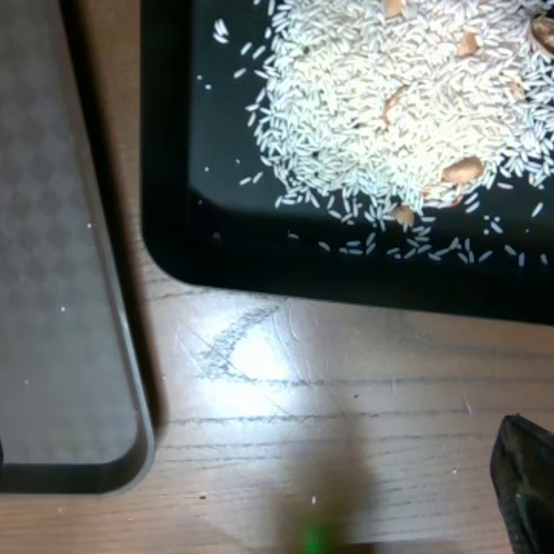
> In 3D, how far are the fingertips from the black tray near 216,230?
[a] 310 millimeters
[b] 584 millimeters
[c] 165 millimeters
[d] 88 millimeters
c
